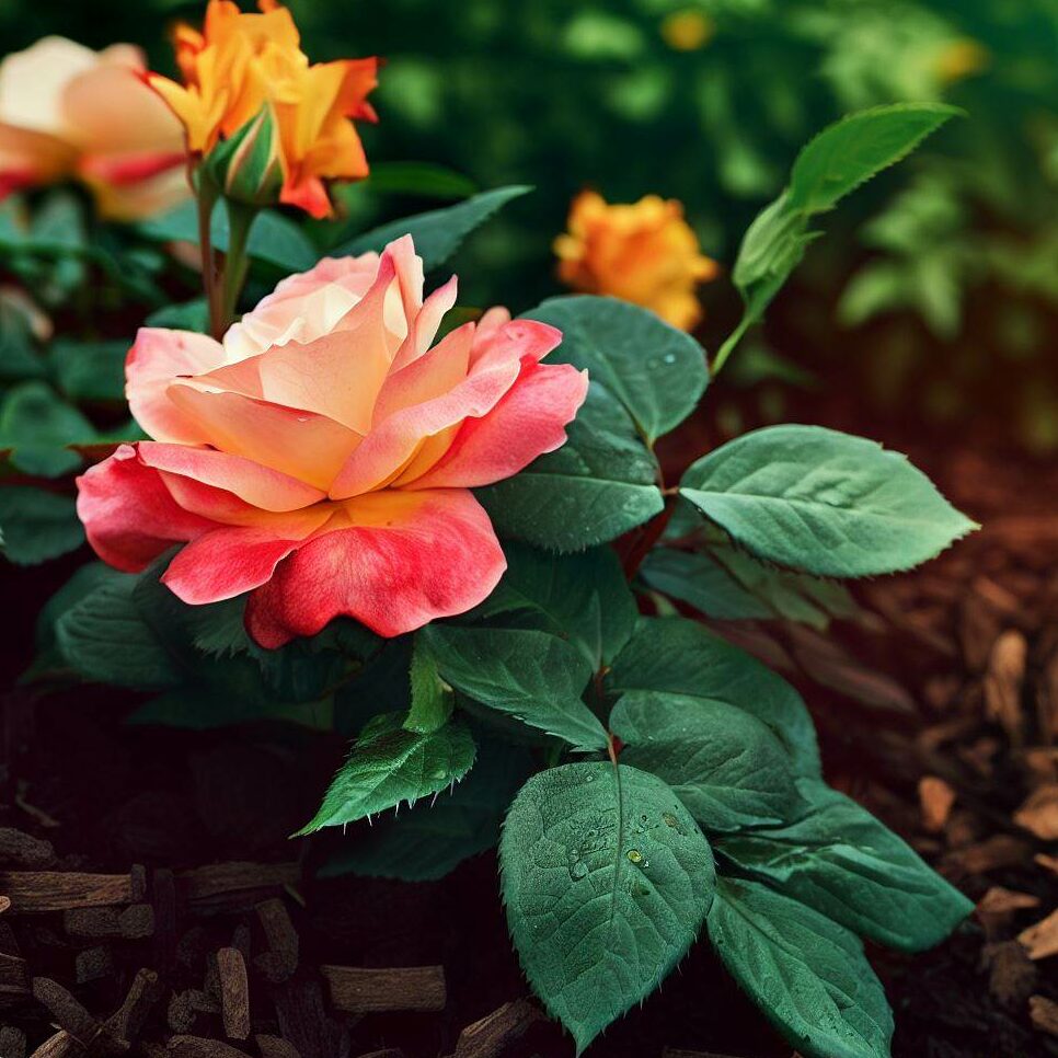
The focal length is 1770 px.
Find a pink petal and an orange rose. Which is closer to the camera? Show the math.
Pink petal: at (384, 567), depth: about 33.0 cm
Orange rose: at (635, 254), depth: about 59.9 cm
Comparison: 33.0 < 59.9
Answer: pink petal
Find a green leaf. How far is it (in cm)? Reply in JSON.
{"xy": [823, 503], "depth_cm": 36.1}
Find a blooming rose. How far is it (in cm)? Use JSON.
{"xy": [332, 450], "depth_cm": 33.6}
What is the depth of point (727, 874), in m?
0.369
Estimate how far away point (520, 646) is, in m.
0.359
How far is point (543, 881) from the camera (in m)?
0.328
